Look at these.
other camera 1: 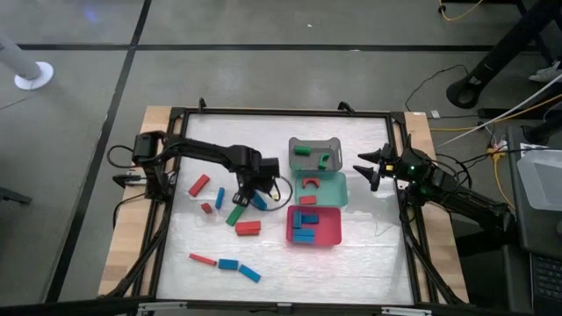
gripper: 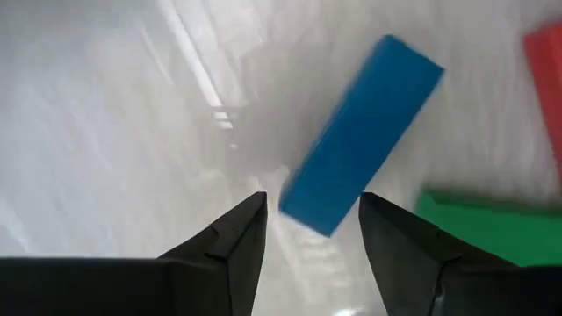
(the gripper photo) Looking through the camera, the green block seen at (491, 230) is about 136 millimeters away.
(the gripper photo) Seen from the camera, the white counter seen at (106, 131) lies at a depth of 143 millimeters.
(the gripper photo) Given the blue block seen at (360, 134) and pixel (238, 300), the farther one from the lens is the blue block seen at (360, 134).
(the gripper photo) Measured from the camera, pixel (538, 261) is 139 millimeters away.
